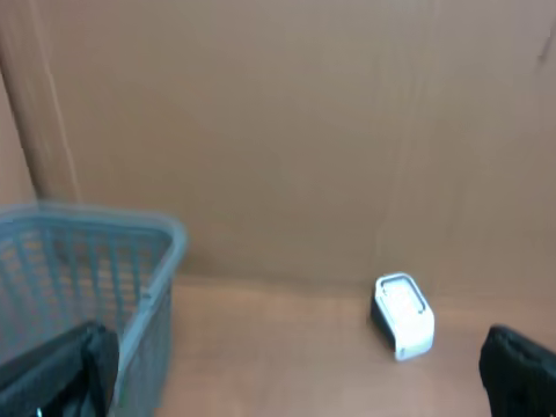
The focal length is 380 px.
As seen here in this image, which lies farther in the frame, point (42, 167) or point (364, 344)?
point (42, 167)

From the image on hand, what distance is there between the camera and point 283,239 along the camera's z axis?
0.816 meters

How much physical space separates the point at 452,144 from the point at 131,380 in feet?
2.026

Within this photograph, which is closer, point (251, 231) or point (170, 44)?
point (170, 44)

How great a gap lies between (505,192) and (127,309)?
0.719 m

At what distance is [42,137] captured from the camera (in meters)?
0.783

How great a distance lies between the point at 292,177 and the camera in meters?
0.739

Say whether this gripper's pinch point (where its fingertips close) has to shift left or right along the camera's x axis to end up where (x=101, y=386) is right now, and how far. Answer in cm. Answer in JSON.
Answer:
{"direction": "left", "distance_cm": 4.6}

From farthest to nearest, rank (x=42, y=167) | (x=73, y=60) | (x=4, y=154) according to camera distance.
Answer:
(x=42, y=167)
(x=4, y=154)
(x=73, y=60)

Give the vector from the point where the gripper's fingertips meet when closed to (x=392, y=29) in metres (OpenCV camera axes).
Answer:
(0.177, -0.315, 0.488)

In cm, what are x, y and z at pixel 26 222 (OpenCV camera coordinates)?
(-37.9, 2.2, 57.7)

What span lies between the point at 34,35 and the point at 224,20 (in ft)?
1.153

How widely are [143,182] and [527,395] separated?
80.1 cm

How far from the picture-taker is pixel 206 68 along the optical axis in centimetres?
65.8

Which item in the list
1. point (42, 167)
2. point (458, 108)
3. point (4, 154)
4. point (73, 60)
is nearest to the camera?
point (458, 108)

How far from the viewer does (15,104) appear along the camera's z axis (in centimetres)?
75.3

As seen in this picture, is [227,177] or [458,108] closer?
[458,108]

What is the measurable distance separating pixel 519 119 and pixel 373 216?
30.7 cm

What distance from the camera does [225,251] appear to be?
0.855m

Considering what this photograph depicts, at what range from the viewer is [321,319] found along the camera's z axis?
78.9 centimetres

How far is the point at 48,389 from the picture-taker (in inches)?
2.93

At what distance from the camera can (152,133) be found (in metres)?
0.737

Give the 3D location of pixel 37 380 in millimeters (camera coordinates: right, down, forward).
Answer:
(-45, 32, 71)

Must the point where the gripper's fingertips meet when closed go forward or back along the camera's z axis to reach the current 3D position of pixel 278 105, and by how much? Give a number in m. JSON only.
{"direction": "forward", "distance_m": 0.577}

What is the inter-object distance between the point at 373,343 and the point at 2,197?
0.796m

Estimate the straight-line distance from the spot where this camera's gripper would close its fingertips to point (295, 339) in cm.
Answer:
68.3

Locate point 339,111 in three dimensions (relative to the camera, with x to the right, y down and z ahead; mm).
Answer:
(110, -171, 661)
